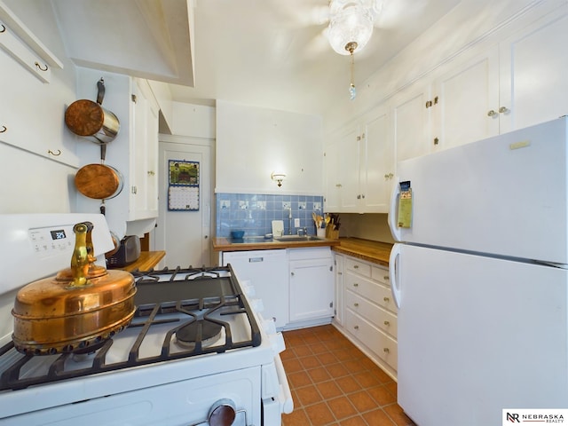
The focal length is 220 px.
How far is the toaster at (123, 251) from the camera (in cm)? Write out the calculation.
Opposite edges: (136, 235), (111, 268)
Real span ≈ 25.9 cm
Span in pixels = √((136 − 111)² + (268 − 235)²) = 41 px
Distance from the camera = focal length × real span / span in pixels = 220 × 25.9 / 41 = 139.0 cm
